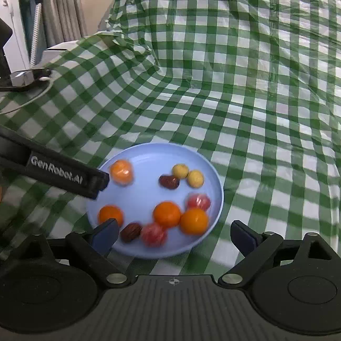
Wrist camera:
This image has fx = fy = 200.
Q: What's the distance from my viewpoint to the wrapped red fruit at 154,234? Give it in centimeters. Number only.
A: 23.0
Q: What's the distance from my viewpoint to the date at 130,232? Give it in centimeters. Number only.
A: 23.9
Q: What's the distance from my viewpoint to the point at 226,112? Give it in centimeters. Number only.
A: 43.3
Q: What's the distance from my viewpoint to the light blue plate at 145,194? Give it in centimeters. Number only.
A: 29.3
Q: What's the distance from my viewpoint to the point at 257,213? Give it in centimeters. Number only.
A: 26.5
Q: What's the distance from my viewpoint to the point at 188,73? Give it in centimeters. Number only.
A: 50.8
